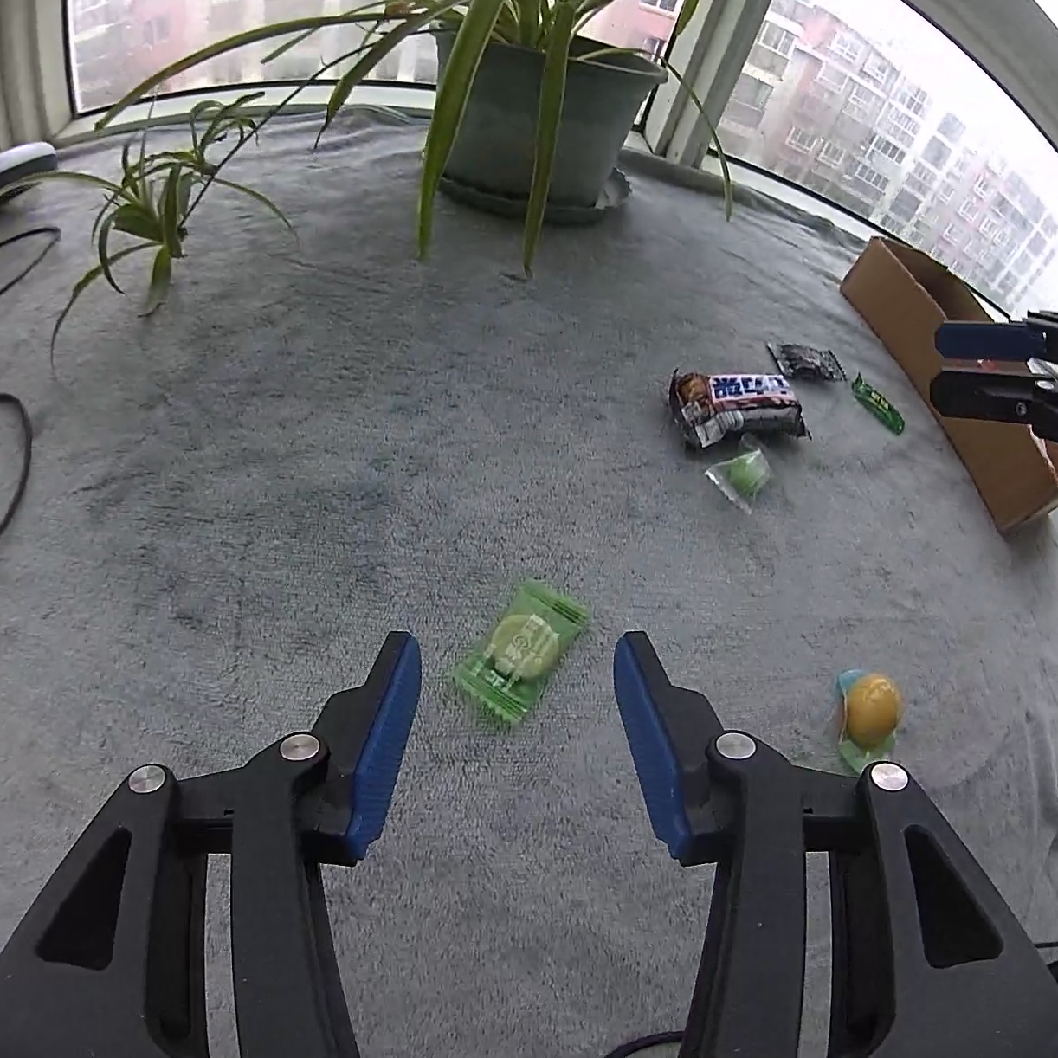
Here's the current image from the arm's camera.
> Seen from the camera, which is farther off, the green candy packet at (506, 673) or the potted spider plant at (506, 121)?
the potted spider plant
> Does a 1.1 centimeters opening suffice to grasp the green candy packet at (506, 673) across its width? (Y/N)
N
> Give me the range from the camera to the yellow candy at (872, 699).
roughly 16 centimeters
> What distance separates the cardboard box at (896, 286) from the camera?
roughly 31 centimeters
